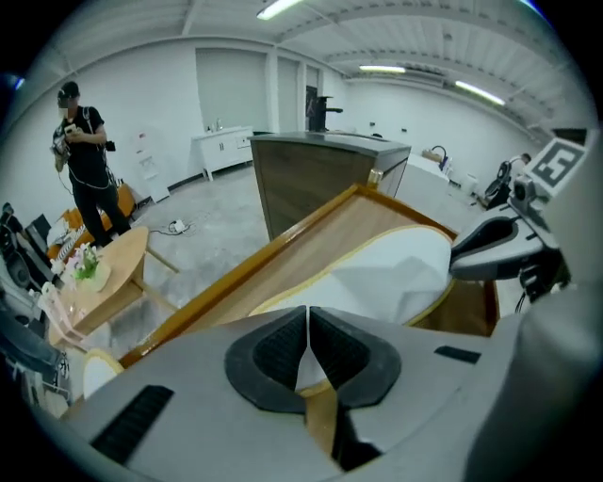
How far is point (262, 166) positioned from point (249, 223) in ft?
2.807

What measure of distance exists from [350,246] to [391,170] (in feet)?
1.478

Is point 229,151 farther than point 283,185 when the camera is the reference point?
Yes

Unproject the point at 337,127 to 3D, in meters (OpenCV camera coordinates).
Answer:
(1.107, -3.829, 4.093)

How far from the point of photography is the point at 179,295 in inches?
28.41

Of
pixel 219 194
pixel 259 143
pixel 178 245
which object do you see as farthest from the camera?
pixel 219 194

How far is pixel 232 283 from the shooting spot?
0.115 m

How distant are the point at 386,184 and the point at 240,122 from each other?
10.727ft

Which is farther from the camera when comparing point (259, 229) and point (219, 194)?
point (219, 194)

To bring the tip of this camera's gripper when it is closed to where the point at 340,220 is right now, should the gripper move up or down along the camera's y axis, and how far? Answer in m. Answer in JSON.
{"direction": "up", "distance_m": 0.080}

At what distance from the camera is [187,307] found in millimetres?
92

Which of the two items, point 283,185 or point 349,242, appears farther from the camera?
point 283,185

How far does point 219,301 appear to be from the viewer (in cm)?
10.9

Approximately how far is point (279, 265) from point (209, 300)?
73 millimetres

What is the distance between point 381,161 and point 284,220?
437 mm

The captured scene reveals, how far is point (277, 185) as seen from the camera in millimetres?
511

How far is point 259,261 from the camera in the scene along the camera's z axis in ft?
0.444

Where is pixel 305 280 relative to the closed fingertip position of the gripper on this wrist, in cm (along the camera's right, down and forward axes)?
(-0.8, -1.2, 2.9)

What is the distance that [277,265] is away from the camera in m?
0.146

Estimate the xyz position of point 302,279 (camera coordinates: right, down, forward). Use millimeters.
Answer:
(-2, 40, 139)

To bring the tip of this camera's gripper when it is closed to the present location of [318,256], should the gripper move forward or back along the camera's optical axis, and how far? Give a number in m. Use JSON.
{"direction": "forward", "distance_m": 0.049}

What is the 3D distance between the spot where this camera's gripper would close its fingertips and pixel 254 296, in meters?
0.055

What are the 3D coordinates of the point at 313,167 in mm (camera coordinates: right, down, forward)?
(21, -195, 362)

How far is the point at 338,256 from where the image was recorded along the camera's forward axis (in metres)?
0.161

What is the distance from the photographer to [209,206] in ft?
4.871

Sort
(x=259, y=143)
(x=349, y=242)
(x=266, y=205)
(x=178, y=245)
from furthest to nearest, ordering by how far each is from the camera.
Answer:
(x=178, y=245) → (x=266, y=205) → (x=259, y=143) → (x=349, y=242)

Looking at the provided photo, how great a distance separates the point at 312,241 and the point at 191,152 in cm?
306.4
